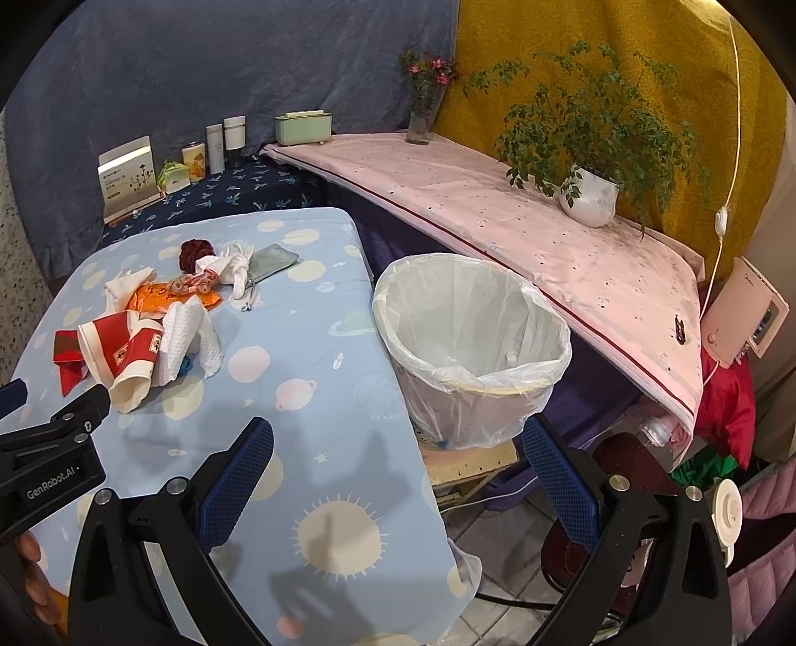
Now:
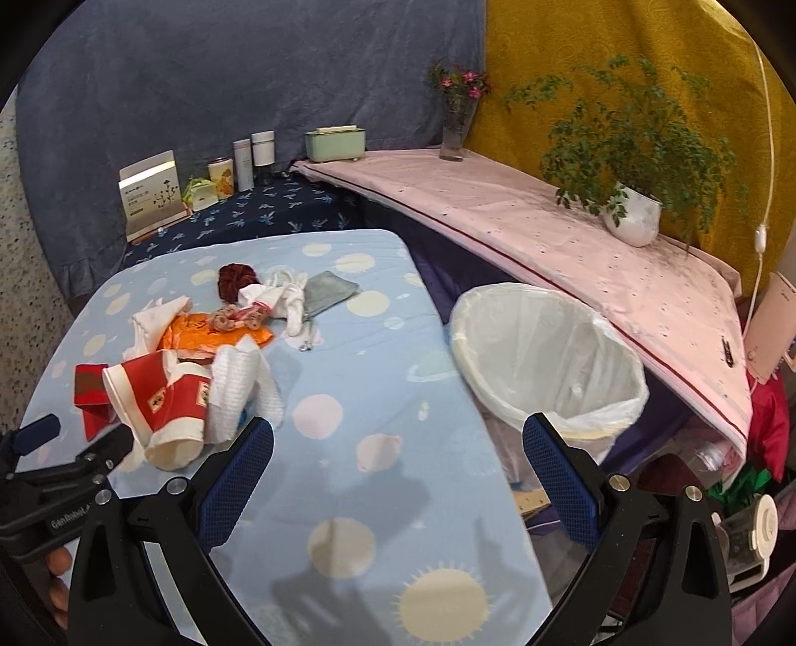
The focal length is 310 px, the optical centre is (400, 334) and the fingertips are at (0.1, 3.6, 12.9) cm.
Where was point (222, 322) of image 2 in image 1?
[178, 287]
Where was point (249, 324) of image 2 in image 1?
[201, 288]
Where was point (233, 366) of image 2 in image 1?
[178, 317]
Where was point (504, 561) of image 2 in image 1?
[401, 502]
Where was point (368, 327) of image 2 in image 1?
[302, 291]
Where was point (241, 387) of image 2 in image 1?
[183, 334]
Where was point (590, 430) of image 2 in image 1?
[501, 386]
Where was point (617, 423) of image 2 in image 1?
[532, 382]
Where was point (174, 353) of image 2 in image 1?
[137, 313]
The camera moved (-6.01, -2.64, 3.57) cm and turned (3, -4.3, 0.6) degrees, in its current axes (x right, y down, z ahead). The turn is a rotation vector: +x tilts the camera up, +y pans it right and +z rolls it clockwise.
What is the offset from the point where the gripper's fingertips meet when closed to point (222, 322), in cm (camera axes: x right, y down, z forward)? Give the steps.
Same point in image 1: (178, 287)
Lens distortion: too large to triangulate
Estimated depth ≈ 30.1 cm
Right of the camera ≈ -19.6 cm
Down from the camera ≈ -1.3 cm
Offset = (right, down, depth) - fingertips = (-19.6, -1.3, 30.1) - (0.1, 3.6, 12.9) = (-19.7, -4.9, 17.2) cm
Is that point where the fingertips would close? no
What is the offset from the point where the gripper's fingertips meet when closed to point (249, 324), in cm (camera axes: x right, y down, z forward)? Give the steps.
Same point in image 1: (201, 288)
Lens distortion: too large to triangulate
Estimated depth ≈ 30.9 cm
Right of the camera ≈ -16.4 cm
Down from the camera ≈ -1.1 cm
Offset = (right, down, depth) - fingertips = (-16.4, -1.1, 30.9) - (0.1, 3.6, 12.9) = (-16.5, -4.7, 18.0) cm
Is that point where the fingertips would close? no
